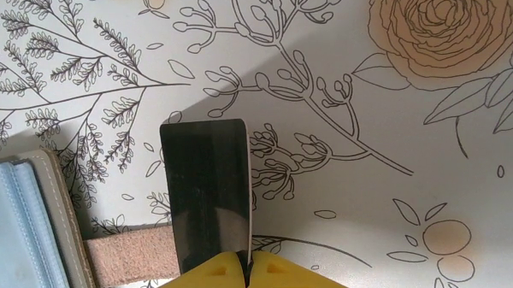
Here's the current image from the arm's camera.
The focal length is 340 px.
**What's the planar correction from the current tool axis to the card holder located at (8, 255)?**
Left: 10.4 cm, then down: 3.5 cm.

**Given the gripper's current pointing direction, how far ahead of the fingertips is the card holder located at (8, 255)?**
~4.2 cm.

